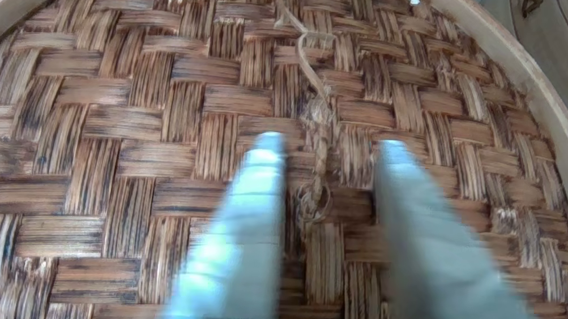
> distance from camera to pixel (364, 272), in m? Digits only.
0.132
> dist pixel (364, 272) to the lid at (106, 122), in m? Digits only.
0.110
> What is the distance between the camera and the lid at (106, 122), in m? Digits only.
0.138
